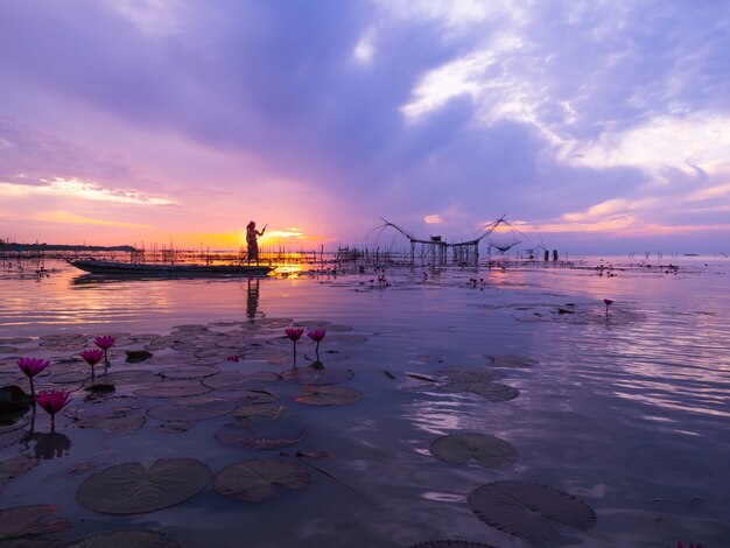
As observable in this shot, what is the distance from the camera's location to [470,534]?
7.98 feet

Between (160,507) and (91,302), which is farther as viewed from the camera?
(91,302)

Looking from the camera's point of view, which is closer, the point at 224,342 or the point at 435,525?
the point at 435,525

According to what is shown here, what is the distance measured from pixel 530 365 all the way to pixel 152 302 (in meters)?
13.0

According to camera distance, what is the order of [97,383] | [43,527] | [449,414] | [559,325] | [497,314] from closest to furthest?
[43,527] → [449,414] → [97,383] → [559,325] → [497,314]

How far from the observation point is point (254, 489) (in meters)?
2.82

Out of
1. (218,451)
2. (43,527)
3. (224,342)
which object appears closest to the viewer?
(43,527)

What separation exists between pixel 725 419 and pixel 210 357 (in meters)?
6.88

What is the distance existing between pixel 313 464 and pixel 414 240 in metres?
49.9

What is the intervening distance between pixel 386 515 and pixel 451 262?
252 ft

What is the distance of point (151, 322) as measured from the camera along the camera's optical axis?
401 inches

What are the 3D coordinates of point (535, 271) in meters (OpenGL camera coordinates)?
(19.45, 0.33, -44.41)

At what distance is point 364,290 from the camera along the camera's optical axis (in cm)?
1980

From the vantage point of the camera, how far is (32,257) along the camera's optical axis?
71875 millimetres

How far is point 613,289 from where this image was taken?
21.2 metres

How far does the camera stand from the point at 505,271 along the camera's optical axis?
43.4m

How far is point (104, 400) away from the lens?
14.8 ft

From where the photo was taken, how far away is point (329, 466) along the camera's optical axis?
3205mm

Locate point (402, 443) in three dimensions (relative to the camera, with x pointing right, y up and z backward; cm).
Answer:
(35, -158, -364)

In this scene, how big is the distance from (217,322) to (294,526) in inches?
335

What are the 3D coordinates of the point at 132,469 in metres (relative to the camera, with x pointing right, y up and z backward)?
(-1.80, -1.51, -3.01)

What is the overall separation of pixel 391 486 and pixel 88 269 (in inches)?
1340

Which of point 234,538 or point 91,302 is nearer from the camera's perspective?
point 234,538
